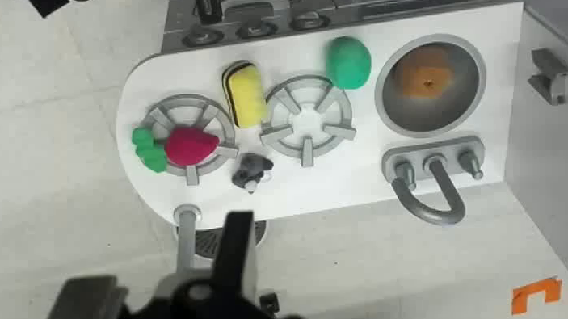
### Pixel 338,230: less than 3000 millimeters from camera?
Yes.

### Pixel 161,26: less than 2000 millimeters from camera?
Yes.

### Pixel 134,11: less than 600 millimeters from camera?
No.

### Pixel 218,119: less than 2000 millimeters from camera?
Yes.

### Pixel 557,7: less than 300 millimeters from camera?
No.

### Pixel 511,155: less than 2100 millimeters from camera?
Yes.

